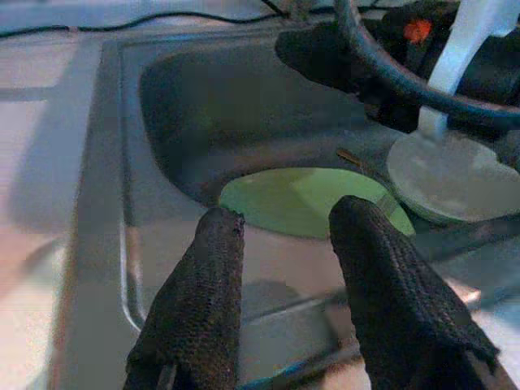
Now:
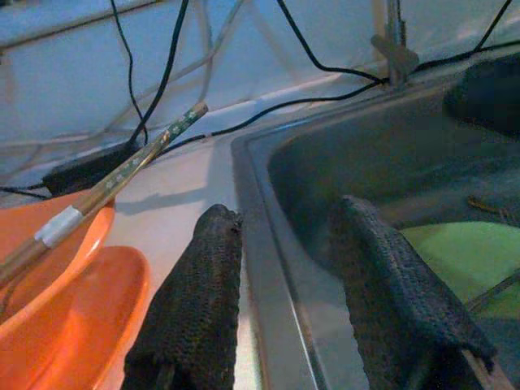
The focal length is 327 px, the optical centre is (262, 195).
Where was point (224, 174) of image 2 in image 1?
[85, 78]
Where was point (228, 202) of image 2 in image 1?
[82, 110]
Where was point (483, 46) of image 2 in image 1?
[377, 6]
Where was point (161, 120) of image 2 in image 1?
out of view
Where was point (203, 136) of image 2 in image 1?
[66, 28]
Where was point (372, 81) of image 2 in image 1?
[274, 12]
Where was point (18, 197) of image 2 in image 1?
out of view
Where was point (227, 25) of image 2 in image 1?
out of view
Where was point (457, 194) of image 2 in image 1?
[330, 143]
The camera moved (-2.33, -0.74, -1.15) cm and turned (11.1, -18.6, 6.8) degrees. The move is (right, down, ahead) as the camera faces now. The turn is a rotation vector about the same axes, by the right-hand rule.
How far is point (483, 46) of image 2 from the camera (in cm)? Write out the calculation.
Same point in image 1: (377, 6)
Lens distortion: small
Corrected for the turn = (377, 6) rotated by (-11.1, 18.6, -6.8) degrees = (474, 41)
Parallax in x = 474 − 483 = -9 px, too small to triangulate
Depth ≈ 50.1 cm
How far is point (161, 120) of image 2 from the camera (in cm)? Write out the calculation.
Same point in image 1: out of view, so can't triangulate
Depth ≈ 49.1 cm
